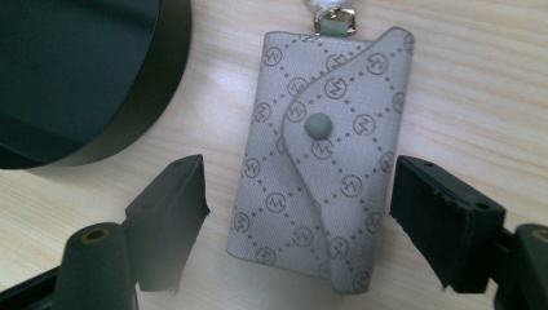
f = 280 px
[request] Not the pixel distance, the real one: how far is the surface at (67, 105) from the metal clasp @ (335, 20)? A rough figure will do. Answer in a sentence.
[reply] Going straight from the surface at (67, 105) to the metal clasp @ (335, 20) covers 15 centimeters.
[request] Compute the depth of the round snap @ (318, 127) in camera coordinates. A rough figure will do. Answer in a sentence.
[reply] The camera is separated from the round snap @ (318, 127) by 11 centimeters.
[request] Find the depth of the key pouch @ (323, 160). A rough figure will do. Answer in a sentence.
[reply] Looking through the camera, the key pouch @ (323, 160) is about 11 centimeters away.
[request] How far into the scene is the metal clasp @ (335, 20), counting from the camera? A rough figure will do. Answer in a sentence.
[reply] The metal clasp @ (335, 20) has a depth from the camera of 13 centimeters.
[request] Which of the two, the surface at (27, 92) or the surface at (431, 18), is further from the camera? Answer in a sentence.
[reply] In terms of distance to the camera, between the surface at (27, 92) and the surface at (431, 18) the larger belongs to the surface at (27, 92).
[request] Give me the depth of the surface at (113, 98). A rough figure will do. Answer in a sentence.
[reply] Along the camera's viewing axis, the surface at (113, 98) is 15 centimeters out.
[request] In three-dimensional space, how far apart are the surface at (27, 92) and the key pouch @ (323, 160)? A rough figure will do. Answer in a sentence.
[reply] The segment joining the surface at (27, 92) and the key pouch @ (323, 160) has a length of 17 centimeters.
